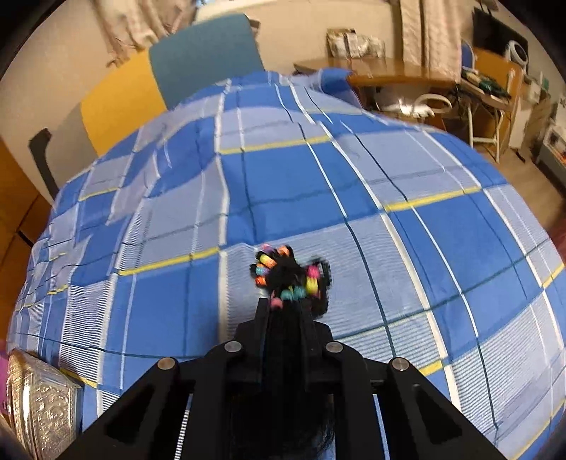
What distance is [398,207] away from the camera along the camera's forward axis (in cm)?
20.5

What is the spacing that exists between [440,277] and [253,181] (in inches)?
9.07

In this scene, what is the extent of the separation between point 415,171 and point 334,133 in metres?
0.141

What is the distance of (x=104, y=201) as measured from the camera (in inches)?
16.80

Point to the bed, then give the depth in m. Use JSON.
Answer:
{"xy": [354, 198], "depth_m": 0.224}

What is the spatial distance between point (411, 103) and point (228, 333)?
855 mm

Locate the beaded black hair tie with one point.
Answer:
(290,280)

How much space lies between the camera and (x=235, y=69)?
557mm

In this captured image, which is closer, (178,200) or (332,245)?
(332,245)

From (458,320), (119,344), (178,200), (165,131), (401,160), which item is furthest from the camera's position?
(165,131)

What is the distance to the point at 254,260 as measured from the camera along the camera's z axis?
20.6 centimetres

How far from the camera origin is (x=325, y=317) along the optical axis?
16.2cm

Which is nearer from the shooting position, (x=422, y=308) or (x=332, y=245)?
(x=422, y=308)

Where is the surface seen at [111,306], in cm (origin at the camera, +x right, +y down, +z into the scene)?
(-22.1, 7.6, 21.3)

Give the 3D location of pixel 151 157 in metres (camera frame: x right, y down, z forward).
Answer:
(-0.294, -0.206, 0.400)

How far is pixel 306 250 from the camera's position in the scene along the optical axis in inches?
7.92

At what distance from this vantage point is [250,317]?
0.177m

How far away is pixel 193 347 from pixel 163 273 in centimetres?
10.1

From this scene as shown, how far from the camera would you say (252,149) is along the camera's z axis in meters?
0.289
